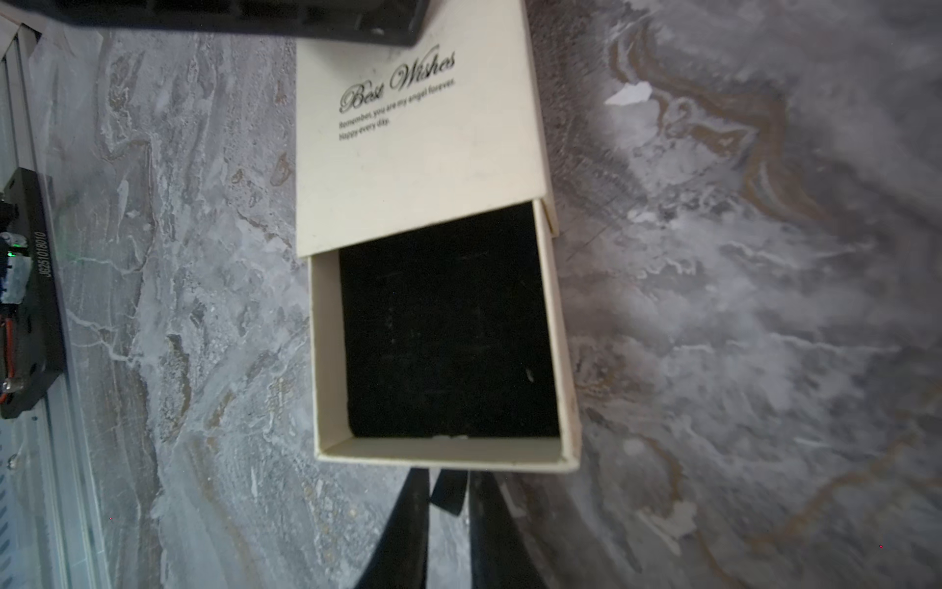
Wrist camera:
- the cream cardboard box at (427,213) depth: 9.4 centimeters
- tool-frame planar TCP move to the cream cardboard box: Left: 0.8 centimeters, up: 6.4 centimeters
